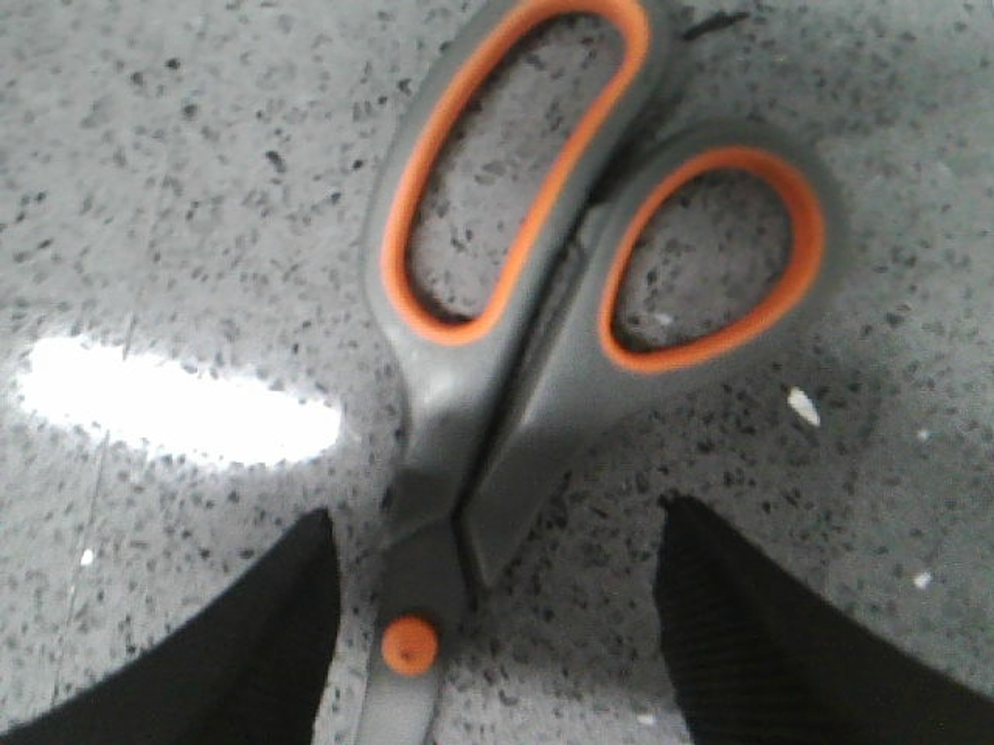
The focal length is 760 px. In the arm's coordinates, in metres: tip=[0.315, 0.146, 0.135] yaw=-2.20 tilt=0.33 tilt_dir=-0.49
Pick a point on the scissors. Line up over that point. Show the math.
Scissors: at (494, 427)
Where the gripper would land: (510, 531)
Gap right in the picture ≈ -0.002 m
Gap up in the picture ≈ 0.018 m
Picture right, in the arm's axes = (cos(yaw), sin(yaw)) = (cos(-2.20), sin(-2.20)) = (-0.589, -0.808)
Picture up, in the arm's axes = (-sin(yaw), cos(yaw)) = (0.808, -0.589)
Move = gap right · picture right + gap up · picture up = -0.002 · (-0.589, -0.808) + 0.018 · (0.808, -0.589) = (0.016, -0.009) m
New position = tip + move = (0.315, 0.146) + (0.016, -0.009) = (0.331, 0.137) m
Length of the move = √(0.016² + (-0.009)²) = 0.018 m
Lined up to begin with (within 0.02 m)? 0.018 < 0.02, so yes
